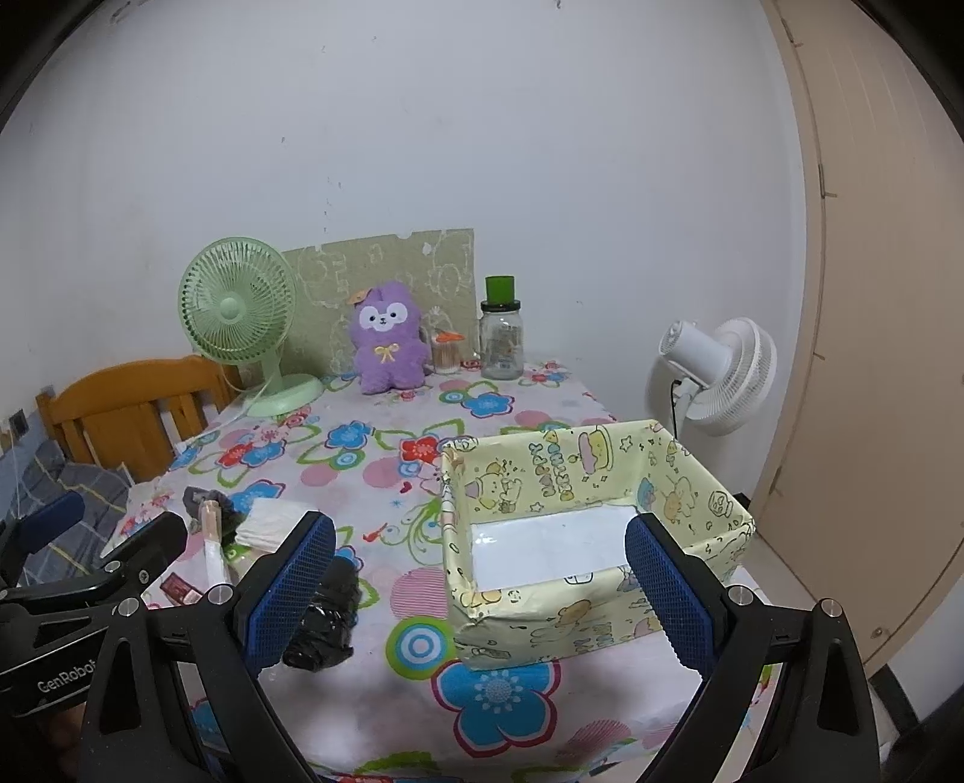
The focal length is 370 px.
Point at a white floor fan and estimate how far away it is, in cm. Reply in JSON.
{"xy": [728, 368], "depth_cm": 67.0}
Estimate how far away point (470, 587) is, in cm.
17.4
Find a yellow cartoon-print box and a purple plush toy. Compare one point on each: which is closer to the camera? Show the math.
Yellow cartoon-print box: at (627, 463), depth ≈ 32.0 cm
Purple plush toy: at (390, 360), depth ≈ 63.9 cm
Comparison: 32.0 < 63.9
Closer: yellow cartoon-print box
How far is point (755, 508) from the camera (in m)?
1.105
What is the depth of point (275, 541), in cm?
27.4
